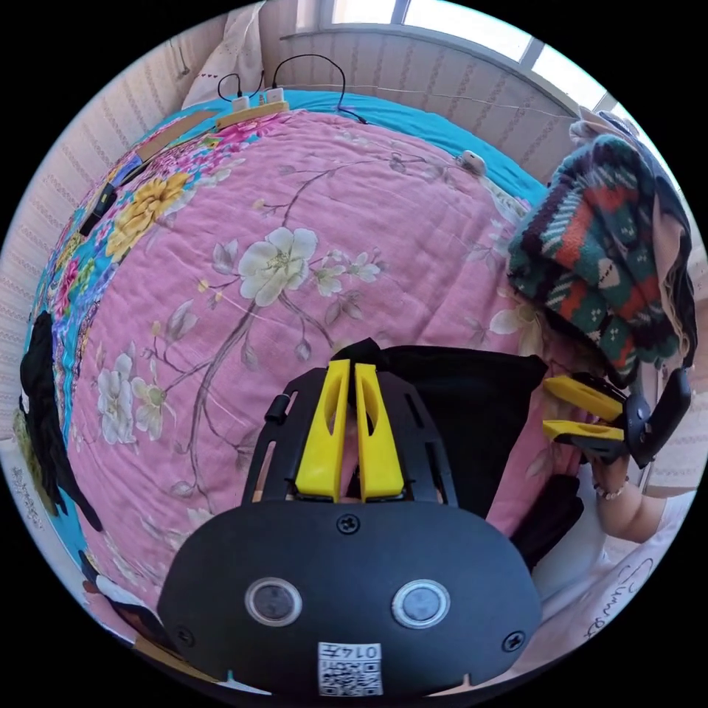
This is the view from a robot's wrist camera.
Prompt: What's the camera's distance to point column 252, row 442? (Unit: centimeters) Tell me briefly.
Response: Measured from the camera, point column 252, row 442 is 15.7 cm away.

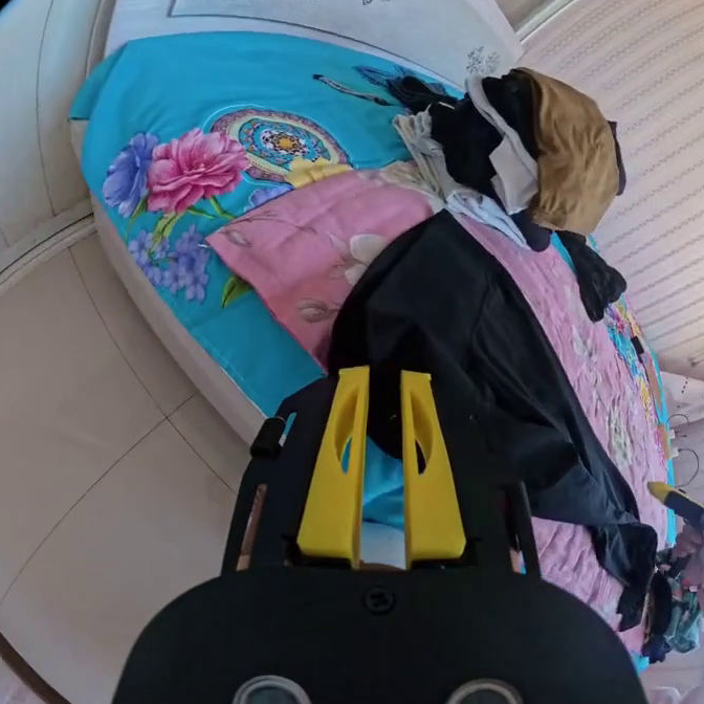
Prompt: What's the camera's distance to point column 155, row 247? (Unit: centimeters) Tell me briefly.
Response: Measured from the camera, point column 155, row 247 is 26.7 cm away.

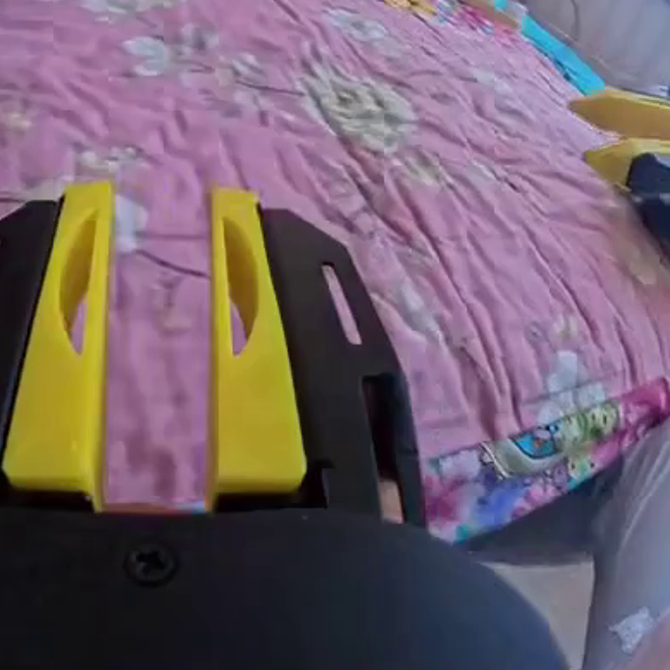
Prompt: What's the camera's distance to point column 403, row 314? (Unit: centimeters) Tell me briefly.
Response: Measured from the camera, point column 403, row 314 is 45.0 cm away.

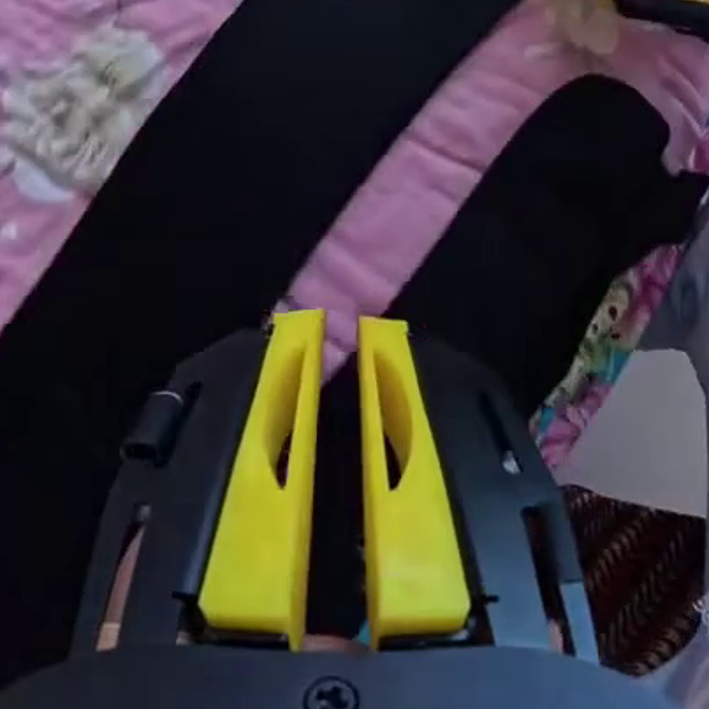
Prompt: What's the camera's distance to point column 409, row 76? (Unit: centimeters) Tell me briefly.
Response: Measured from the camera, point column 409, row 76 is 36.5 cm away.

